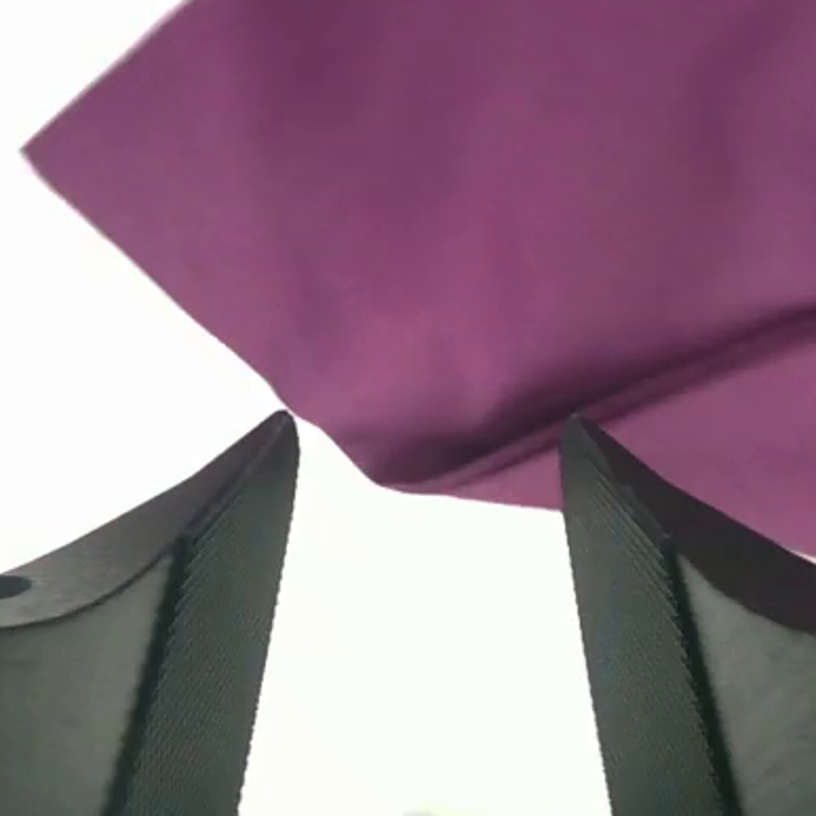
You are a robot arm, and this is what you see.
To center on the purple cloth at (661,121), the arm must translate right.
The approach depth from the fingertips to the purple cloth is about 8.3 cm.
